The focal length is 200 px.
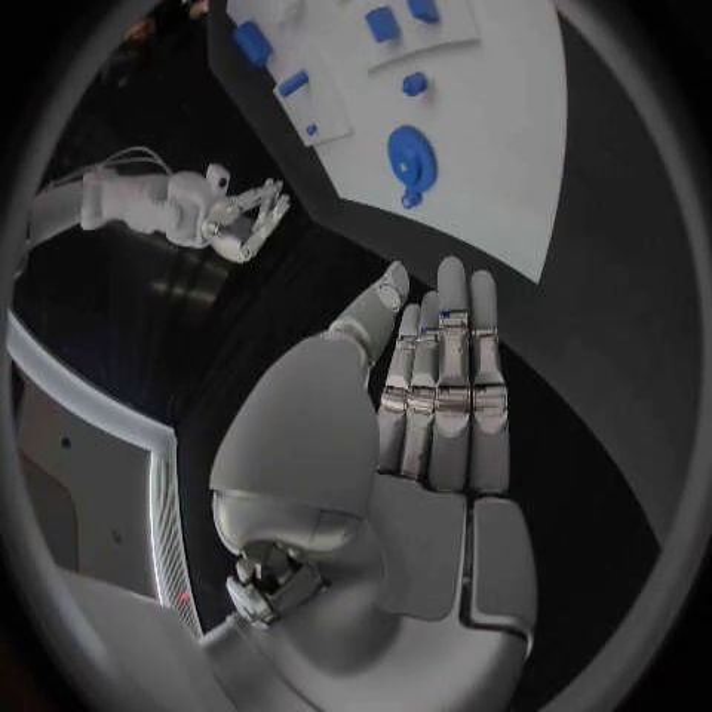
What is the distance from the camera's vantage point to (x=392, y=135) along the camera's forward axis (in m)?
0.155

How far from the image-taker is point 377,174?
0.233 meters

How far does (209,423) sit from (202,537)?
1.847 feet

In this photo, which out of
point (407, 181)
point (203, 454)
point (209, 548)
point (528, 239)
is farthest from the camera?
point (203, 454)

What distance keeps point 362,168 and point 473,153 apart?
18.1 cm

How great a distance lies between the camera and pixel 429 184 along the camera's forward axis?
6.82 inches

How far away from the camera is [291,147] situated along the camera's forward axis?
1.211 feet

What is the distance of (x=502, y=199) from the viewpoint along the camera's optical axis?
4.94 inches

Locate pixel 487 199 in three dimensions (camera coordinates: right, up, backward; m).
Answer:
(0.117, 0.115, -0.138)

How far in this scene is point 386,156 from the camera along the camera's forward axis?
0.194 m

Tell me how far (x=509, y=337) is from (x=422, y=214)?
0.605 feet

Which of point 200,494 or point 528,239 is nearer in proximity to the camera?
point 528,239

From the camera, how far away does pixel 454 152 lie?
0.129 m

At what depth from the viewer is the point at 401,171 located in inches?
6.87

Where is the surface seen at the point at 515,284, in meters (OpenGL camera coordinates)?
(0.174, 0.065, -0.176)

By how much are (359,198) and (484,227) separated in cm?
23.1

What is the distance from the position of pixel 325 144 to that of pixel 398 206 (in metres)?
0.153

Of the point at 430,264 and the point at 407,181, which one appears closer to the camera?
the point at 407,181

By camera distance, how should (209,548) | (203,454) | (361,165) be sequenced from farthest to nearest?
(203,454) > (209,548) > (361,165)

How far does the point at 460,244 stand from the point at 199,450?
4.926 feet

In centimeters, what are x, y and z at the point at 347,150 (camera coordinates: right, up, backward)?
(-1.5, 24.3, -23.5)

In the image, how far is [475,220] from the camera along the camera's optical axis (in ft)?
0.547
